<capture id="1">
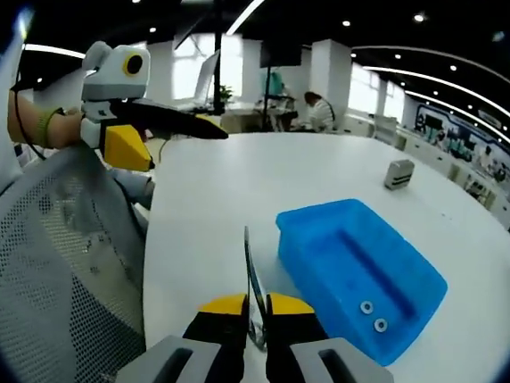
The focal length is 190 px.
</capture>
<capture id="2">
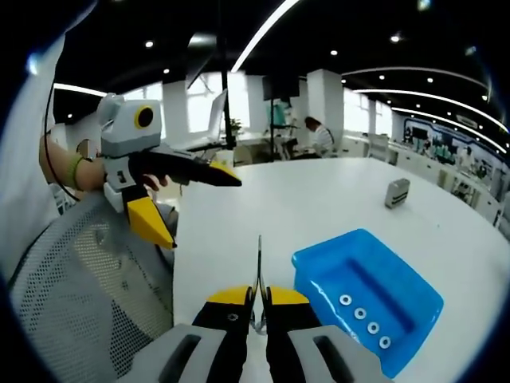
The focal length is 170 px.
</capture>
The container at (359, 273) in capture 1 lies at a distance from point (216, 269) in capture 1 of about 15.8 centimeters.
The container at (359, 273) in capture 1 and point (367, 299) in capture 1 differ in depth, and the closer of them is point (367, 299) in capture 1.
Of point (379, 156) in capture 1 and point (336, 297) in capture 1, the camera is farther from point (379, 156) in capture 1.
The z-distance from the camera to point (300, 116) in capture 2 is 398.9 centimeters.
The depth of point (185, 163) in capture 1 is 44.5 centimeters.
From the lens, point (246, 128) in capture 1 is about 282.4 centimeters away.
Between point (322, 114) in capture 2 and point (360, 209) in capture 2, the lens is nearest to point (360, 209) in capture 2.
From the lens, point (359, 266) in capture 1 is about 18.2 centimeters away.
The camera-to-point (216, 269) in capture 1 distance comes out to 18.2 centimeters.
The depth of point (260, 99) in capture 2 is 376.2 centimeters.
